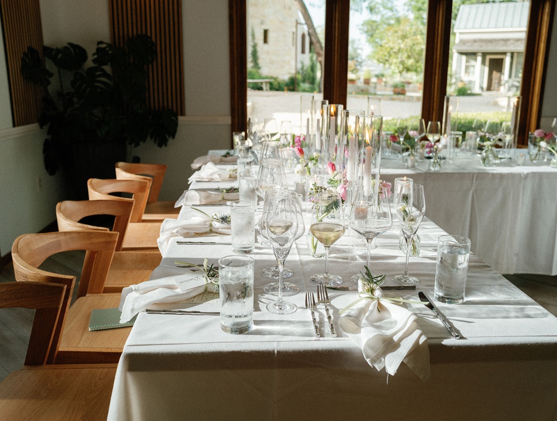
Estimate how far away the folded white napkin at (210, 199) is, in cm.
247.7
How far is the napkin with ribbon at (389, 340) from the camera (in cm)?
108.5
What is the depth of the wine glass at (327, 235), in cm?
146.2
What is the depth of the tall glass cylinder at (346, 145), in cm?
207.8
